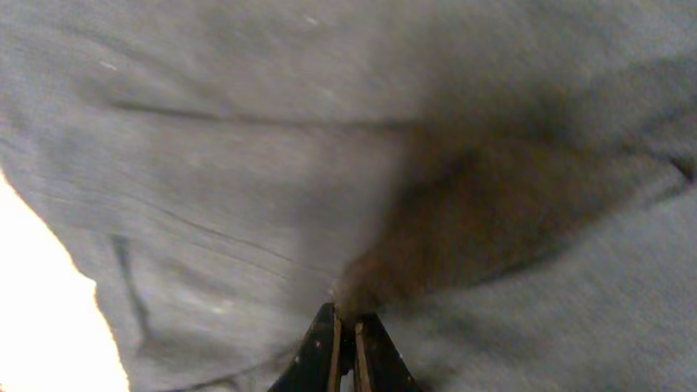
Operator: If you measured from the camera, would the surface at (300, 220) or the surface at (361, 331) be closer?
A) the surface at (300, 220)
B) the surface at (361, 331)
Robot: B
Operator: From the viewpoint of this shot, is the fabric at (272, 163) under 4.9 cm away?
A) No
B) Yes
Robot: A
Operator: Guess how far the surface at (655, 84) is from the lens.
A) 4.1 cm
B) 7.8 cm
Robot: B
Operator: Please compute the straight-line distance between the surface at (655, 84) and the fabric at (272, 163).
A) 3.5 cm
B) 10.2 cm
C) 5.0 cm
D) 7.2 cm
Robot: B
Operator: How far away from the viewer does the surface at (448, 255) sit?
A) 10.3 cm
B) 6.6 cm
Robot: A
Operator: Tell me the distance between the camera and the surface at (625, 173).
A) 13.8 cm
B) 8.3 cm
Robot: B
